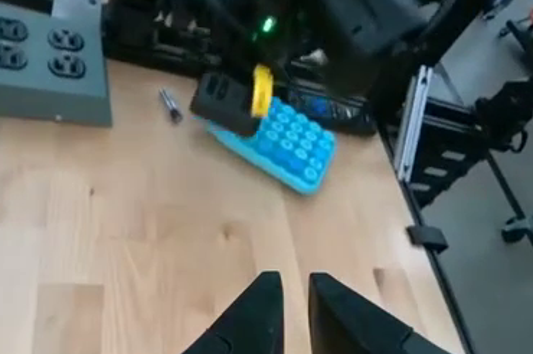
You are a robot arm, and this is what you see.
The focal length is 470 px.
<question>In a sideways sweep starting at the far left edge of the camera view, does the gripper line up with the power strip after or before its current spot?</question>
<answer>before</answer>
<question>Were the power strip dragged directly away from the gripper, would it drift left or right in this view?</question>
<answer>left</answer>
